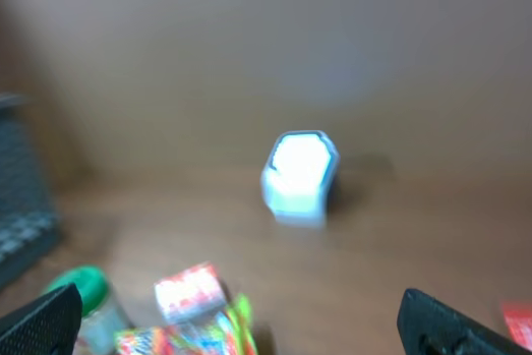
(1) Does the jar sit on the left-hand side of the gripper in this picture? True or false?
Solution: True
(2) Along the gripper's own up/down axis, how far is the jar from the gripper's pointing line? A rough figure will do. Don't use digits.
Solution: Down by two hundred seventeen millimetres
(3) From this vantage point, how far off is the jar? A rough figure will do. Don't use digits.
Solution: Three hundred fifty-nine millimetres
